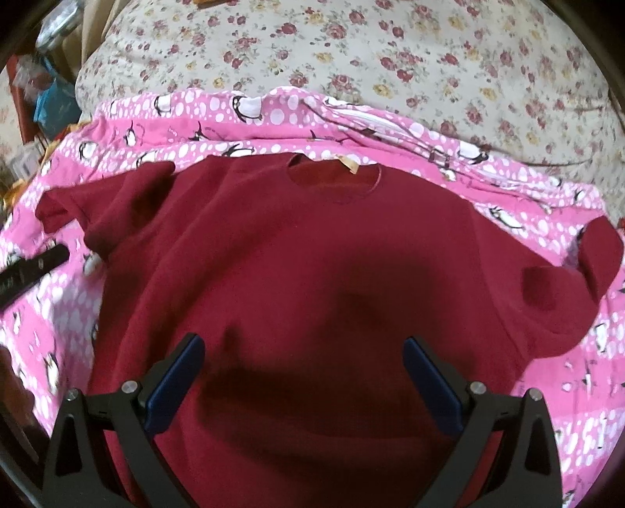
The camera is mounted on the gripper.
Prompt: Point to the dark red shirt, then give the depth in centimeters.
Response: (313, 281), 15.9 centimetres

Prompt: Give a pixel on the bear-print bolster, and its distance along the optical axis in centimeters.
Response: no bear-print bolster in this image

